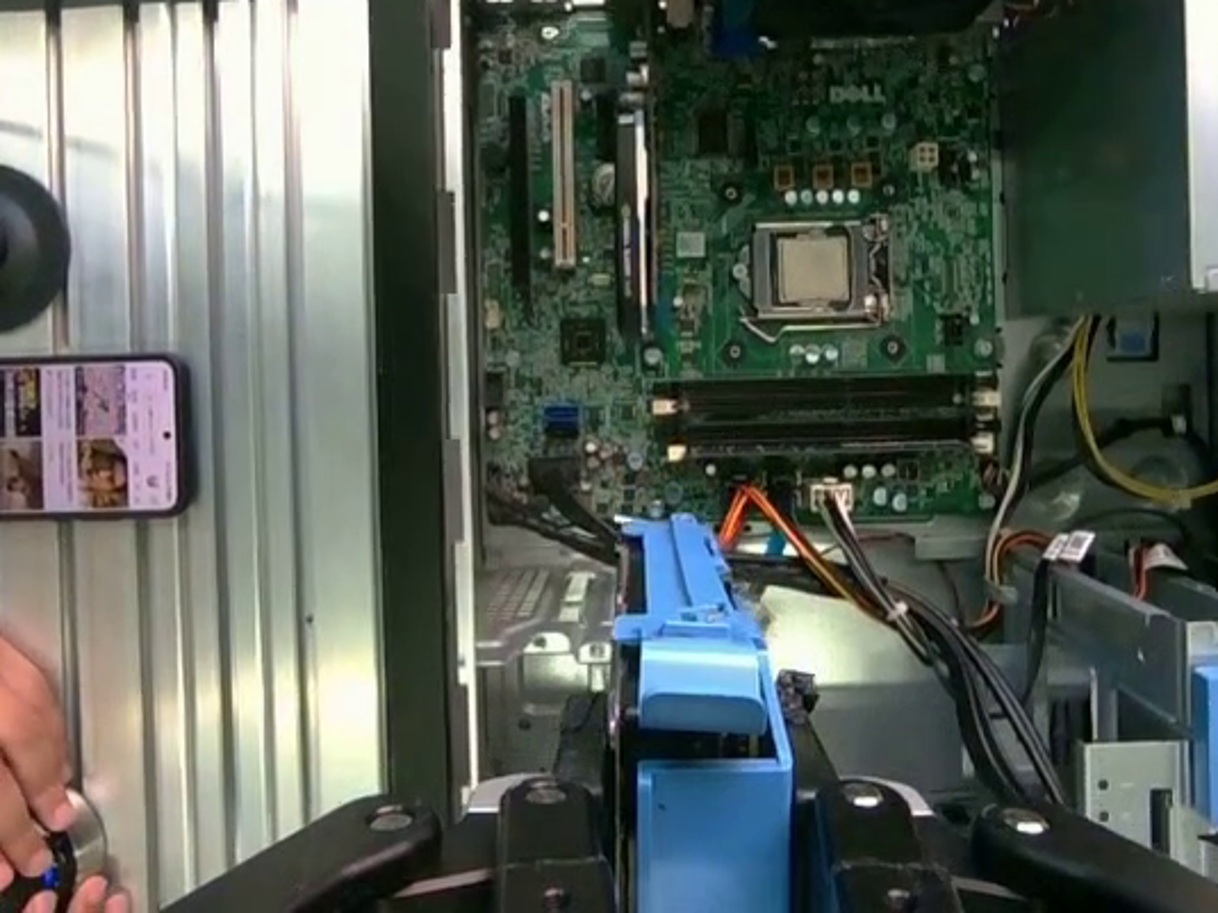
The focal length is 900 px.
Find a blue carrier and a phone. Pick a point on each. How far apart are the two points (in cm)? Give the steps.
Blue carrier: pixel (700, 663), depth ~ 12.6 cm
Phone: pixel (44, 436), depth ~ 43.4 cm
Difference in the image plane ~ 29.6 cm
Depth difference = 43.4 - 12.6 = 30.8 cm
Distance = sqrt(difference in the image plane**2 + depth difference**2) = sqrt(29.6**2 + 30.8**2) = 42.7 cm
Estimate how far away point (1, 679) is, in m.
0.42
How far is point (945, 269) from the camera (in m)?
0.43
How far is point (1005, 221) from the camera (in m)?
0.43
